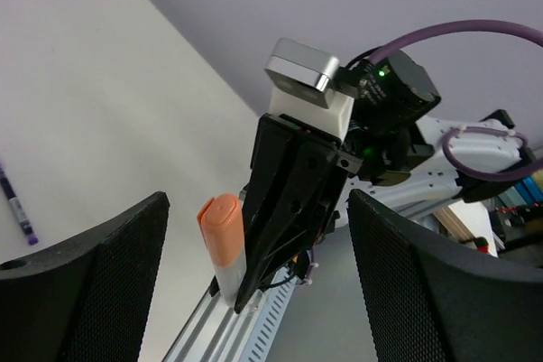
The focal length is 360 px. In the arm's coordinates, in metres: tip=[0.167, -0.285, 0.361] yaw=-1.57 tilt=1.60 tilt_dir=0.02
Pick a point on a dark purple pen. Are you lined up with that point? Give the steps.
Dark purple pen: pixel (21, 216)
Where the gripper would land if lowered straight down: (217, 227)
Error right in the picture ≈ -0.081 m
Error up in the picture ≈ 0.126 m
Picture right, in the arm's axes = (cos(yaw), sin(yaw)) = (cos(-1.57), sin(-1.57)) = (0.001, -1.000)
Picture up, in the arm's axes = (-sin(yaw), cos(yaw)) = (1.000, 0.001)
Move = error right · picture right + error up · picture up = -0.081 · (0.001, -1.000) + 0.126 · (1.000, 0.001) = (0.126, 0.081) m
New position = tip + move = (0.167, -0.285) + (0.126, 0.081) = (0.293, -0.204) m
Distance to move = √(0.126² + 0.081²) = 0.150 m
Lined up (within 0.02 m)? 0.150 ≥ 0.02, so no
